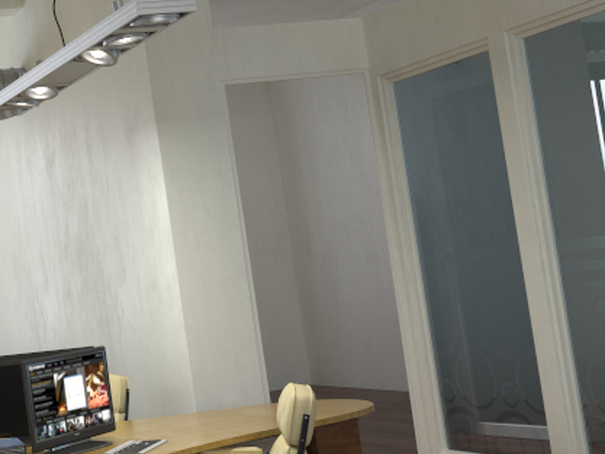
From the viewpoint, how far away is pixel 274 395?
1667cm

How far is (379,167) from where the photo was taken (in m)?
10.2

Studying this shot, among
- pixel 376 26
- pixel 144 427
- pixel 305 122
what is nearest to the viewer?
pixel 144 427

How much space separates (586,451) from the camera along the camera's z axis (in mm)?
8732

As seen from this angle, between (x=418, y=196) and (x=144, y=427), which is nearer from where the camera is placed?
(x=144, y=427)

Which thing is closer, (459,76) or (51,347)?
(459,76)

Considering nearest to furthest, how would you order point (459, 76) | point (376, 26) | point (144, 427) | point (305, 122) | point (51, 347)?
point (144, 427) → point (459, 76) → point (376, 26) → point (51, 347) → point (305, 122)

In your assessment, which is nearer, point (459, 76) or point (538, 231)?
point (538, 231)

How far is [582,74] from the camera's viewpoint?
8393mm

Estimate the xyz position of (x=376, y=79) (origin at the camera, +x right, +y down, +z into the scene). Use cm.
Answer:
(52, -111, 1011)

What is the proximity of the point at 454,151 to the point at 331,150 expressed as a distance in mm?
6982

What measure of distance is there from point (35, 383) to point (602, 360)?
3.53 metres

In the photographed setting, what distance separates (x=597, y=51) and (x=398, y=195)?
87.4 inches

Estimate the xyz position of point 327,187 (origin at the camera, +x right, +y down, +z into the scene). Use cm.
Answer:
(27, -49, 1666)

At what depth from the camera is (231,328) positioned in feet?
31.0

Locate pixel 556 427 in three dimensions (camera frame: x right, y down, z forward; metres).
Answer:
(1.53, 1.26, 8.84)

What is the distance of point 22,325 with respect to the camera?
12768mm

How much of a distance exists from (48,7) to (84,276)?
237 centimetres

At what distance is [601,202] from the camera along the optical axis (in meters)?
8.38

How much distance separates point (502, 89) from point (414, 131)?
1.14 meters

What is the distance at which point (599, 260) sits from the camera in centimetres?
845

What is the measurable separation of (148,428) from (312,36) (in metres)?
3.46

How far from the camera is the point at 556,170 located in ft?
28.5
